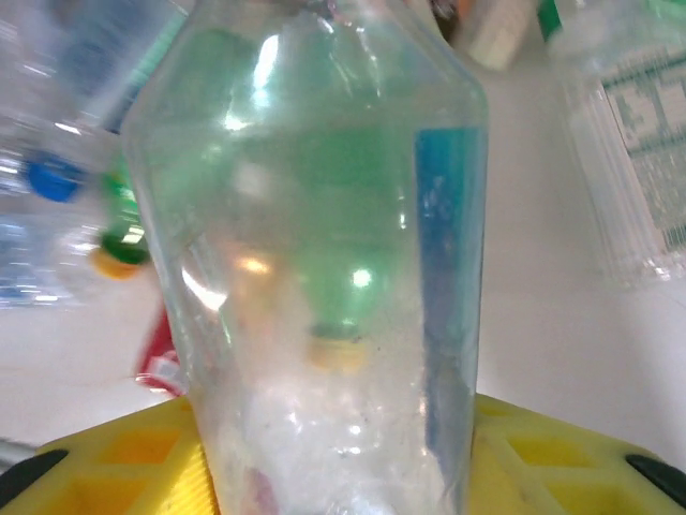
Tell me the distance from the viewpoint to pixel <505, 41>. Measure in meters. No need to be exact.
0.20 m
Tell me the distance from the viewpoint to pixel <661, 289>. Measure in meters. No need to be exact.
0.21 m
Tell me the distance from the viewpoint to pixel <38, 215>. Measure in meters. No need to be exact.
0.31 m
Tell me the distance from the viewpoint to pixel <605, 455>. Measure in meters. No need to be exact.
0.06 m
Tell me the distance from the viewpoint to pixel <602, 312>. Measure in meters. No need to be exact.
0.21 m
